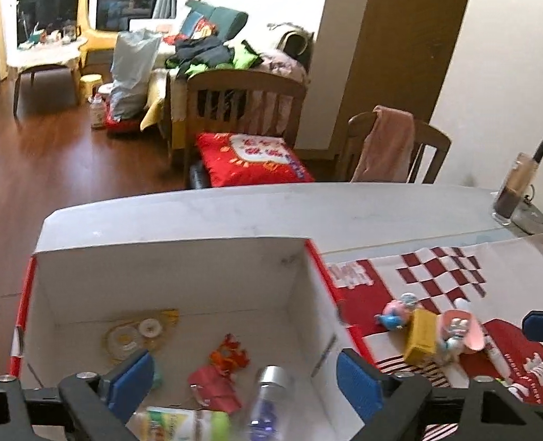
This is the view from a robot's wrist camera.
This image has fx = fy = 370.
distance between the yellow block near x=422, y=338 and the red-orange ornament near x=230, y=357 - 22.4 cm
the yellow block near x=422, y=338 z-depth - 39.3 cm
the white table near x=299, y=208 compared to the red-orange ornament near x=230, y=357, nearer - The red-orange ornament
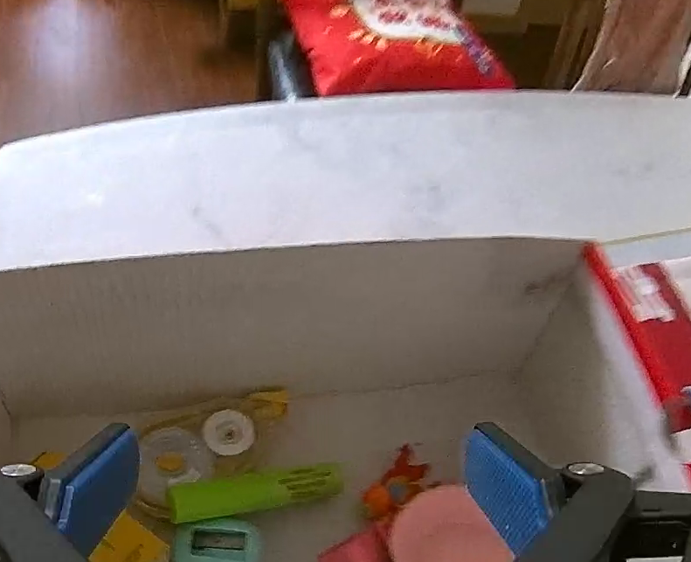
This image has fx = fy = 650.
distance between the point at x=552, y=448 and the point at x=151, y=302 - 21.0 cm
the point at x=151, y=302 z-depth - 25.5 cm
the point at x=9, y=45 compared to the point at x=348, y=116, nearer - The point at x=348, y=116
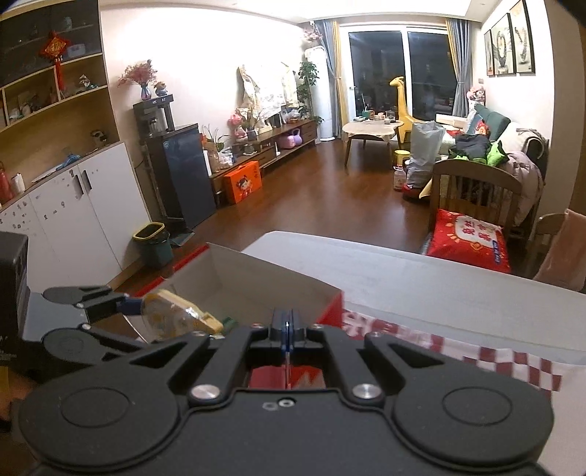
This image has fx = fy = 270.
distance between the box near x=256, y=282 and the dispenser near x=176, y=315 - 25.6 cm
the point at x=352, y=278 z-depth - 51.9 cm
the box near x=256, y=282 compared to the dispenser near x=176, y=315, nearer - The dispenser
